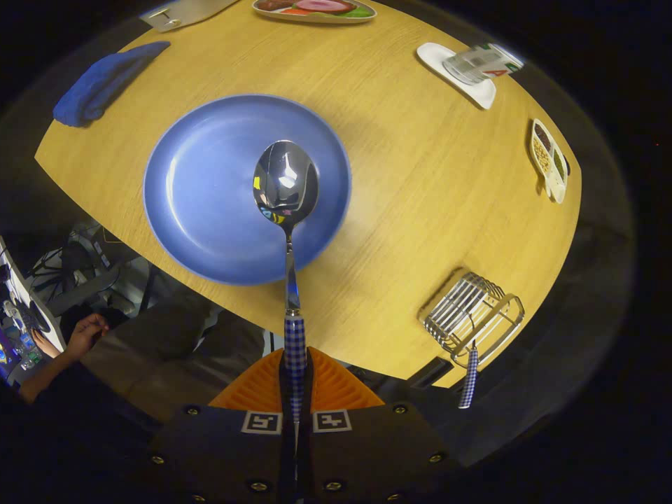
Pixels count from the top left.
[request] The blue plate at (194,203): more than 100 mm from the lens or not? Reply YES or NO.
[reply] YES
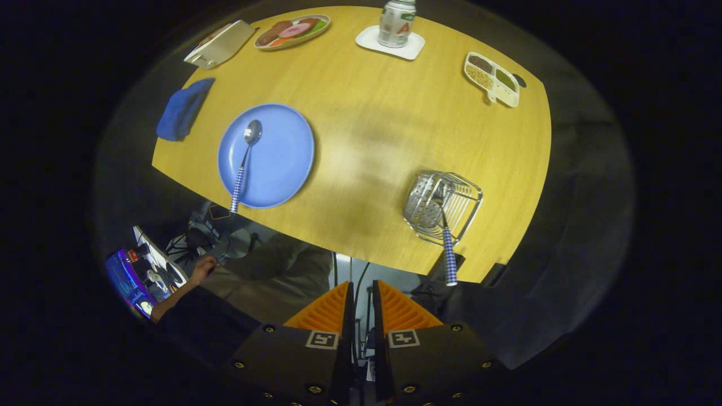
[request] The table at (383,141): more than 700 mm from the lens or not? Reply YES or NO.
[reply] NO
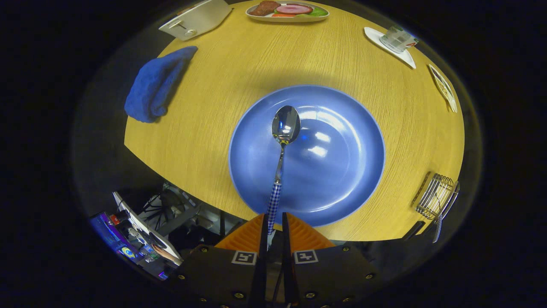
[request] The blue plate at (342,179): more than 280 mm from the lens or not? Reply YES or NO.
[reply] NO
